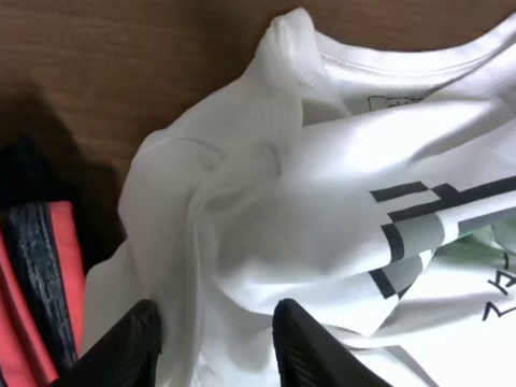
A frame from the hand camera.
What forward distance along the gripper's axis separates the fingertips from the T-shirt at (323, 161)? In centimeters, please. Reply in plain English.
Moving straight along its axis, the tool tip reaches the level of the T-shirt at (323, 161) after 8.0 centimeters.
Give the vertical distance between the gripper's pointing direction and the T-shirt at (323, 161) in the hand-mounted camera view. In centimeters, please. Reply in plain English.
In the end effector frame, the vertical misalignment between the approach axis and the T-shirt at (323, 161) is 1.5 centimeters up.
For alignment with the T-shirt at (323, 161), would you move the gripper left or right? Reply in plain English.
To grasp the T-shirt at (323, 161), the jaws have to slide right.
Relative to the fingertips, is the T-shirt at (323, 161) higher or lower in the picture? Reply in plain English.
The T-shirt at (323, 161) is higher in the picture.
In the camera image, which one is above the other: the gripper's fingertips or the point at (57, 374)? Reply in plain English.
In the camera image, the gripper's fingertips are above the point at (57, 374).
